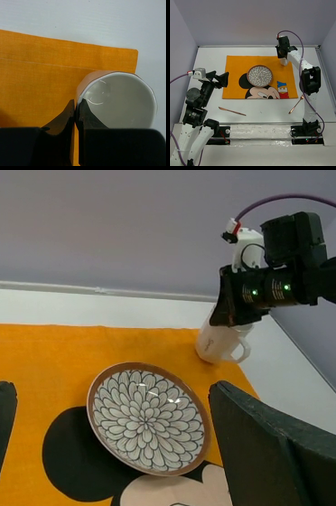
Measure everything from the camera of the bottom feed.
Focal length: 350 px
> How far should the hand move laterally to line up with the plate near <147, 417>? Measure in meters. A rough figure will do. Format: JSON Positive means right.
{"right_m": 0.04}
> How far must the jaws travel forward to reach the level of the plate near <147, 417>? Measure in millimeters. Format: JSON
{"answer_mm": 189}
